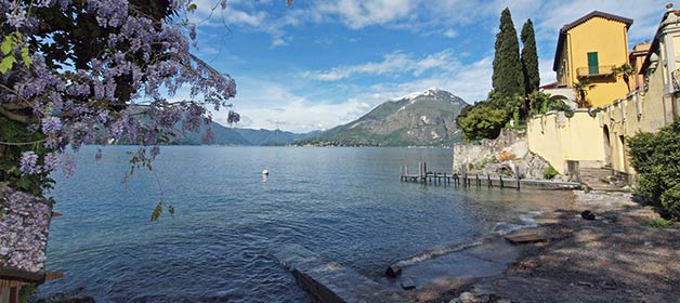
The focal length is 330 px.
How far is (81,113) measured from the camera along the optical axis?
3.55m

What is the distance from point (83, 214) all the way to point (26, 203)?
25.2 m

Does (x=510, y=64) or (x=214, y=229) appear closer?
(x=214, y=229)

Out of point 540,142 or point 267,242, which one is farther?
point 540,142

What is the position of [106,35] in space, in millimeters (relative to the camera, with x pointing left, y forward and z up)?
(2874, 4051, 1434)

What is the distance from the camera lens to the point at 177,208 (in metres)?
26.2

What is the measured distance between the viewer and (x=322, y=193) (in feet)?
117

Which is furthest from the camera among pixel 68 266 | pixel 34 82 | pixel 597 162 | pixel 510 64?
pixel 510 64

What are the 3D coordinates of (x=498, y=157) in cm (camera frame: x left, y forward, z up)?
(-1904, 3947, -71)

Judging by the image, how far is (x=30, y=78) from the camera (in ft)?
10.5

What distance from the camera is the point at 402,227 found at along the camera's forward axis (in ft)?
64.3

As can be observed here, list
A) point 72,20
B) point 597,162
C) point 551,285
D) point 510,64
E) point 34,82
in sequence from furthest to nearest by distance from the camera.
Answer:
point 510,64
point 597,162
point 551,285
point 72,20
point 34,82

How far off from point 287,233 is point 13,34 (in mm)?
17528

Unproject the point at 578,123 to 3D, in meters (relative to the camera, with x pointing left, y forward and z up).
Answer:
(-21.51, 29.62, 2.49)

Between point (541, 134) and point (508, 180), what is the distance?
5.71 m

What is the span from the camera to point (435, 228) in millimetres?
19031

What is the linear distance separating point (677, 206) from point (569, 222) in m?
4.54

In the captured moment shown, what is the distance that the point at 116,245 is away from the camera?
16547mm

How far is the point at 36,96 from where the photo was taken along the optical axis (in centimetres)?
336

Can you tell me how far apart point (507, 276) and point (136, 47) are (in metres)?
11.3

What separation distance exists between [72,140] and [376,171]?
60757mm

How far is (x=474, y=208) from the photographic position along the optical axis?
24375 millimetres

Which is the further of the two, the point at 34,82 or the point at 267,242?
the point at 267,242
